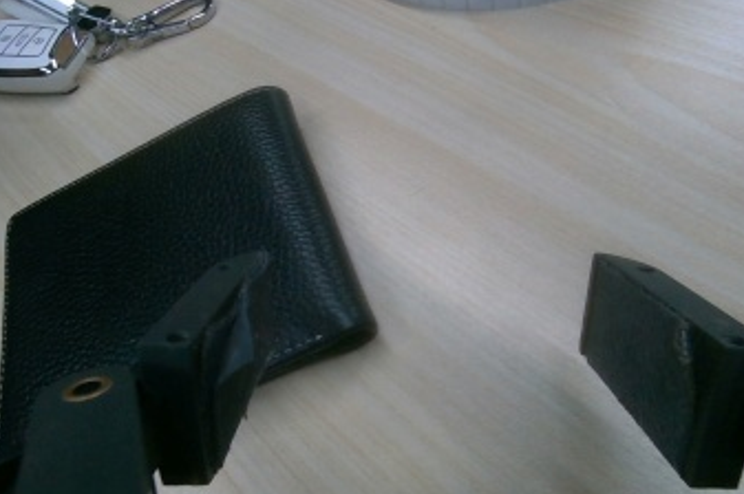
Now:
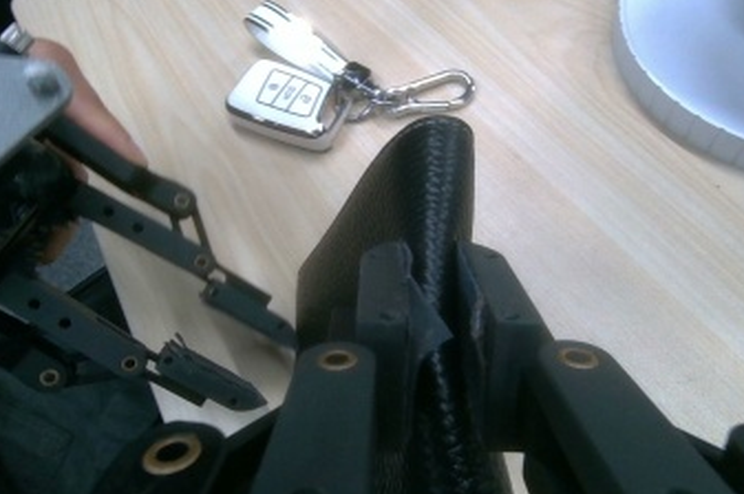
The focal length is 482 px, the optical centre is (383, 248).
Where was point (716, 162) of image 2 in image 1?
[431, 10]
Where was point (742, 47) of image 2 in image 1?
out of view
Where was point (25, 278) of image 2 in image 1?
moved
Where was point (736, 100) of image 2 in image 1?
out of view
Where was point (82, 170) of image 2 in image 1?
out of view
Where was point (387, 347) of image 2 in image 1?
moved
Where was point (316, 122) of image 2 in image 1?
[49, 58]
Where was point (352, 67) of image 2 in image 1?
[93, 10]
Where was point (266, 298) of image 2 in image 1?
moved
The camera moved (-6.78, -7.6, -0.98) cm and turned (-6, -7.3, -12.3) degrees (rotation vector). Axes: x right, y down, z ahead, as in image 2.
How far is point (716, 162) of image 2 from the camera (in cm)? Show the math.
Same point in image 1: (431, 10)
Lens distortion: small
Corrected for the turn = (431, 10) rotated by (6, 7.3, 12.3) degrees = (559, -40)
Disparity in y = -40 − 162 = -202 px
Pixels from centre = -40 − 248 = -288 px
Depth = (focal length × move down − pixels from centre × move ahead) ÷ disparity = (482 × (-7.6) − (-288) × (-0.98)) ÷ (-202) = (-3663.2 − 282.24) ÷ (-202) = -3945.44 ÷ (-202) = 19.5 cm
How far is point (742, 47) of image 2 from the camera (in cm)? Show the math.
Same point in image 1: out of view, so can't triangulate
Estimated depth ≈ 19.8 cm
